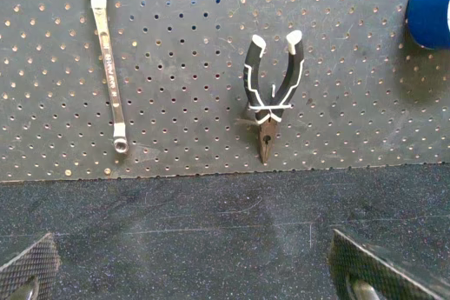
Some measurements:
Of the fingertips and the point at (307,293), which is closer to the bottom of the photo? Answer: The point at (307,293) is closer to the bottom edge than the fingertips.
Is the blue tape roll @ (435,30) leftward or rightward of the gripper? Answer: Should be right.
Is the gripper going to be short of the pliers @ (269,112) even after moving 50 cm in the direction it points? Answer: No
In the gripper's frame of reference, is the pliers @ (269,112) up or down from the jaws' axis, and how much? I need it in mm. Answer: Move the gripper 32 mm down.
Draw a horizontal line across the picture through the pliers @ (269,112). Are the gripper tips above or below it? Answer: The gripper tips appear below the pliers @ (269,112) in the picture.
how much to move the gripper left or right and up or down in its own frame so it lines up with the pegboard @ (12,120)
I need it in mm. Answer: You'd move 224 mm left and 51 mm down.
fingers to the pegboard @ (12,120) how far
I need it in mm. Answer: Close to 325 mm.
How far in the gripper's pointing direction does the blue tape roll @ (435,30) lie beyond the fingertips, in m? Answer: About 0.239 m, forward only.
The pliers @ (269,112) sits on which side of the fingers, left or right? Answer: It's right for the pliers @ (269,112).
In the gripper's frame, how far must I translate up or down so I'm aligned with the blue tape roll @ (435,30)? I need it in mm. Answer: Go 51 mm up.
